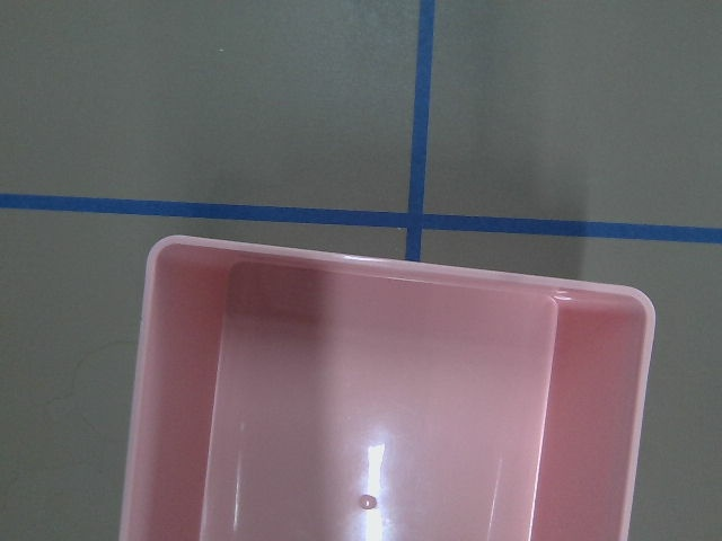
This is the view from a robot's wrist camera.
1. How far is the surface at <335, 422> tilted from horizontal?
1 degree
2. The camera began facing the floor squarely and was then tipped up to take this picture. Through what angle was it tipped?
3 degrees
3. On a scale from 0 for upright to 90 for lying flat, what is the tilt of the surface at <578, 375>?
3 degrees
